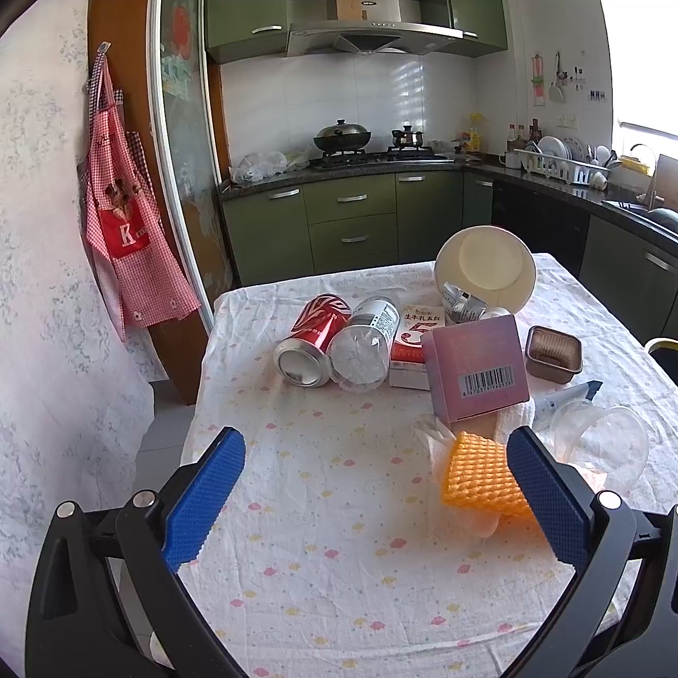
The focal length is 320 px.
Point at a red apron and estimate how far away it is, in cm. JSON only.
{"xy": [146, 290], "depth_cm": 84.6}
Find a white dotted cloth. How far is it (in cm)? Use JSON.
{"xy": [331, 566], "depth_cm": 19.3}
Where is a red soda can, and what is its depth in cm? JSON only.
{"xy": [302, 361], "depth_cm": 31.9}
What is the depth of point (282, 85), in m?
1.426
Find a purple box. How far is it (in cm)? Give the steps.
Location: (473, 361)
Endpoints: (467, 323), (483, 413)
Apparent size = √((483 - 467)² + (413 - 323)²) = 91 px
Physical size ≈ 7.6 cm
Distance = focal length · physical size / apparent size = 320 · 7.6 / 91 = 26.7 cm
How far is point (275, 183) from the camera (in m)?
1.351
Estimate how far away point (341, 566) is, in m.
0.193
